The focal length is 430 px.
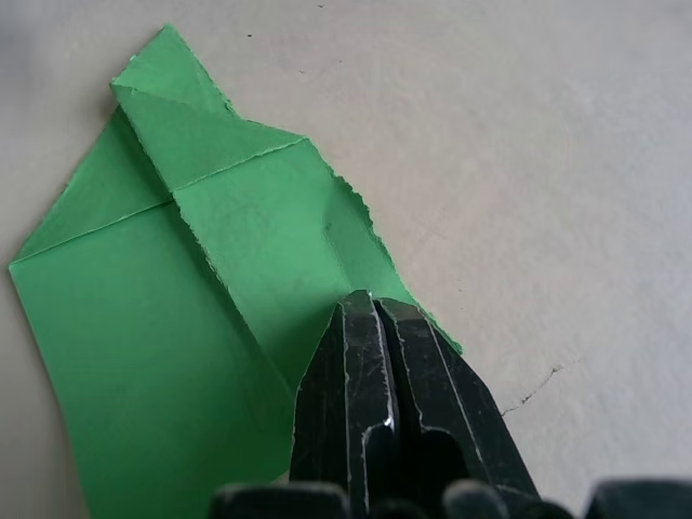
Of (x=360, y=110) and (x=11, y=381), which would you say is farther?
(x=360, y=110)

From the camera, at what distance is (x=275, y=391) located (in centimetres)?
9.6

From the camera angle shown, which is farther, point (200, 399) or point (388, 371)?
point (200, 399)

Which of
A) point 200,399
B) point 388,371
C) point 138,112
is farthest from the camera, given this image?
point 138,112

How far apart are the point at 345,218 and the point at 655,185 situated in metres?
0.102

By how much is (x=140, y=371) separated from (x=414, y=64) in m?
0.129

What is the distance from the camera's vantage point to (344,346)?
0.069 m

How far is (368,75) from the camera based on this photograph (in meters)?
0.144

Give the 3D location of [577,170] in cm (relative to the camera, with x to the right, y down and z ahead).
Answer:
(7.4, -2.8, 13.4)

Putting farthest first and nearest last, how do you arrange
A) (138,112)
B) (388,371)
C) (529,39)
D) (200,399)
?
(529,39) > (138,112) > (200,399) > (388,371)

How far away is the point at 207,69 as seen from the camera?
0.142m

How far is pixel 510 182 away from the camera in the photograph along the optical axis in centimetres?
12.9

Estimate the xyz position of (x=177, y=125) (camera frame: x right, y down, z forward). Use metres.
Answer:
(-0.051, -0.039, 0.126)

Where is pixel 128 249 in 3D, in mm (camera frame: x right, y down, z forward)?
(-57, -2, 110)

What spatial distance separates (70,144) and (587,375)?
160mm

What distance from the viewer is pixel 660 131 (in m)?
0.145

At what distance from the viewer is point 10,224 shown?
115 mm

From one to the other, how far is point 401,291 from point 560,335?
4.3 cm

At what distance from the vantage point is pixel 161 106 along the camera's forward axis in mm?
129

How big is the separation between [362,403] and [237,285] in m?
0.057

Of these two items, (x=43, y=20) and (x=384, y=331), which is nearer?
(x=384, y=331)

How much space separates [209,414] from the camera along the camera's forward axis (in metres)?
0.094

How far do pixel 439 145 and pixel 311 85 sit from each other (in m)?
0.047
